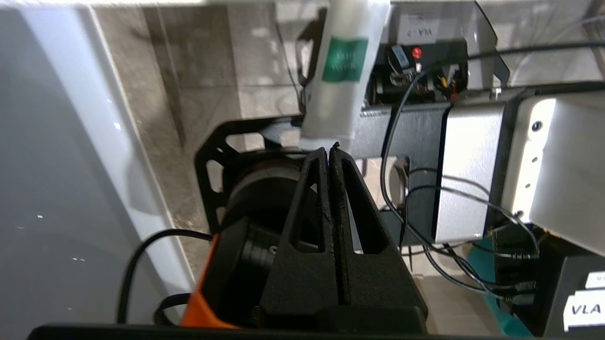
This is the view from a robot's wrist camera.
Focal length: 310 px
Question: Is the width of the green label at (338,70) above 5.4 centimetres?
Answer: no

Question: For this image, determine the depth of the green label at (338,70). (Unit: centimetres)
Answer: 19.5 centimetres

